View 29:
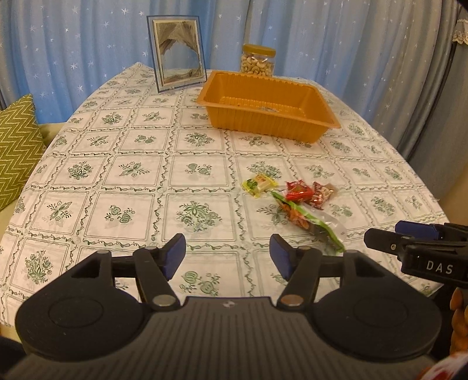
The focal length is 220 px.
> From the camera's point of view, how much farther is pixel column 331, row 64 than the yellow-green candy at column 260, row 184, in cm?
56.1
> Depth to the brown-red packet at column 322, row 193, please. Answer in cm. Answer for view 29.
29.0
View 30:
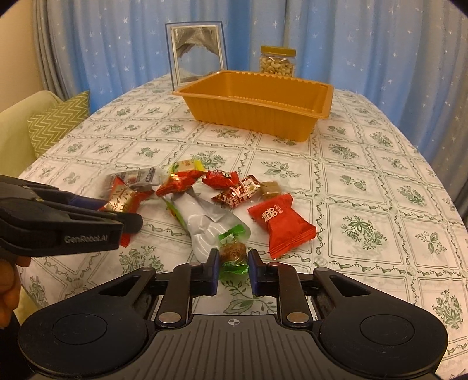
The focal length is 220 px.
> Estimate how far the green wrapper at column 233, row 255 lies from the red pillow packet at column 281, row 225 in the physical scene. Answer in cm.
6.1
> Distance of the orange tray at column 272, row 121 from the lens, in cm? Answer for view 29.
38.5
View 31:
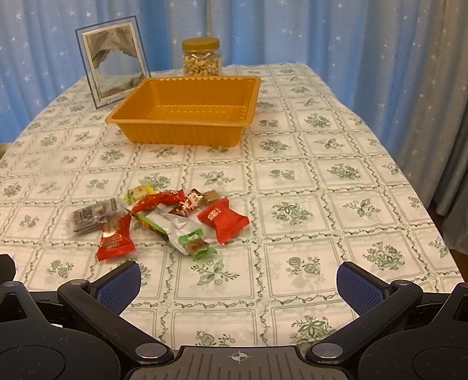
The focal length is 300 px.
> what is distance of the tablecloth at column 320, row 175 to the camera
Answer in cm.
45.9
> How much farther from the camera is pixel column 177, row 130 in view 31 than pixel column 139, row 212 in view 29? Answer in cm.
25.8
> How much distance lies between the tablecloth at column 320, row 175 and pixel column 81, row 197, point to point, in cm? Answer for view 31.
38.6
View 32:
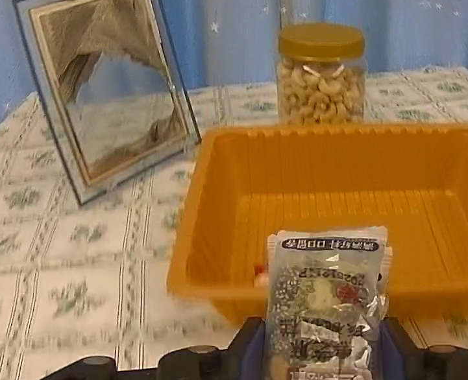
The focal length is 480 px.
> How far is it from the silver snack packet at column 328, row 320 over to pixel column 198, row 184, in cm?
26.3
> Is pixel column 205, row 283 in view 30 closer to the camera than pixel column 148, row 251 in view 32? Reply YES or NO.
YES.
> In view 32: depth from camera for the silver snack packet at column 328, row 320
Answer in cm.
14.0
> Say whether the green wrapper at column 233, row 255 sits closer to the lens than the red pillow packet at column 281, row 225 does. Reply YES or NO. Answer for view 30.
YES.
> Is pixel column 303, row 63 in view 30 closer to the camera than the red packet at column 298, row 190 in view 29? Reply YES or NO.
NO.
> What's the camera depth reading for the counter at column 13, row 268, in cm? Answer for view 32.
42.4
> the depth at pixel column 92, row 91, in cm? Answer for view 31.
67.0
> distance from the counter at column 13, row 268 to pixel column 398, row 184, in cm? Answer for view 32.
38.3
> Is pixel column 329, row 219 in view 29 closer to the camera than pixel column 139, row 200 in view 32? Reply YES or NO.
YES.
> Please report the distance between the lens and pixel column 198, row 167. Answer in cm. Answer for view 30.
27.1
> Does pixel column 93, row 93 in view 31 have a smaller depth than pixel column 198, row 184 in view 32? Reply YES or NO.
NO.
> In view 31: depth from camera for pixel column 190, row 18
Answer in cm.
84.9
